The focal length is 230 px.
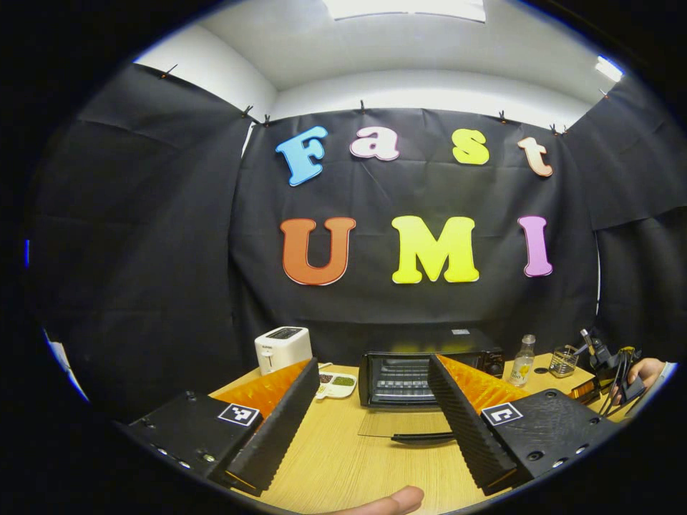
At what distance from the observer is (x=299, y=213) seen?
937mm

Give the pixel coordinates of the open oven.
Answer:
(423, 368)

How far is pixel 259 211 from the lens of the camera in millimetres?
916

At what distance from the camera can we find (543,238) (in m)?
0.674

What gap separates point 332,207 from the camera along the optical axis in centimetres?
92.2

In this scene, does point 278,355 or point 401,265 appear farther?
point 401,265

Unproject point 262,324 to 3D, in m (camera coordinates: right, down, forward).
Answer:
(-0.355, 0.318, 0.900)

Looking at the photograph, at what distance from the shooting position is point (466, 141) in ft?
2.838

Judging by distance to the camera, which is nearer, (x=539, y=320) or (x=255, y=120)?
(x=539, y=320)

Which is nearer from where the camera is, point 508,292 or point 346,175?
point 508,292

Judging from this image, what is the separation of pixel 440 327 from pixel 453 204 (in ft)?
1.832

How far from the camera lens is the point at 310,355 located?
73.0 cm

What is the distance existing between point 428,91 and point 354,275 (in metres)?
1.321

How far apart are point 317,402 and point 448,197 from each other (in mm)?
941

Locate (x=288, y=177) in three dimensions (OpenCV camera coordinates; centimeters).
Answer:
(-26.7, -41.6, 98.3)

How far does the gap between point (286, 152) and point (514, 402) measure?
1.192m

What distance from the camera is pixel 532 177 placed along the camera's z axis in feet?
2.393

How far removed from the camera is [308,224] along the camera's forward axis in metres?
0.909
